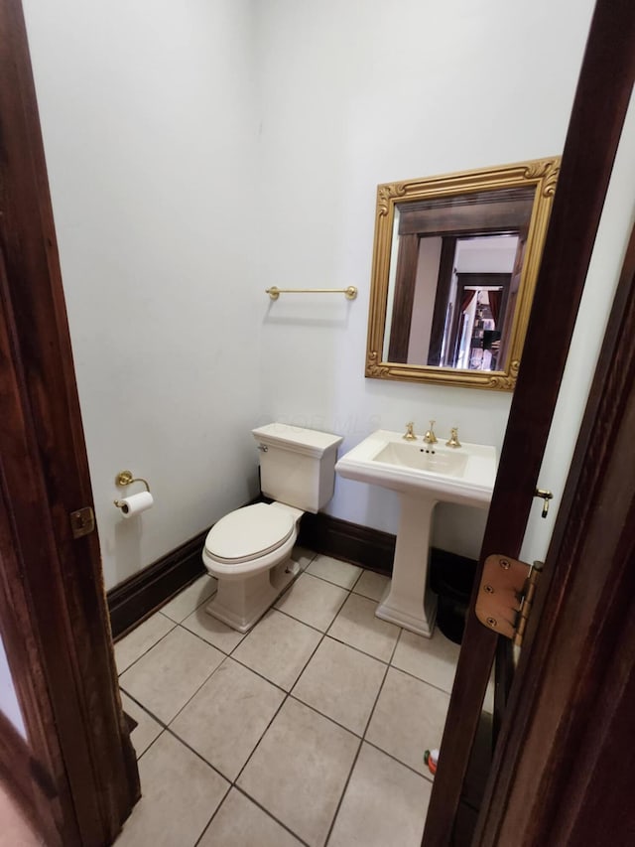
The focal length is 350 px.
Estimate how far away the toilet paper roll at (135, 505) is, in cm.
137.0
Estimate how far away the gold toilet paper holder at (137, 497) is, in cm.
140.1
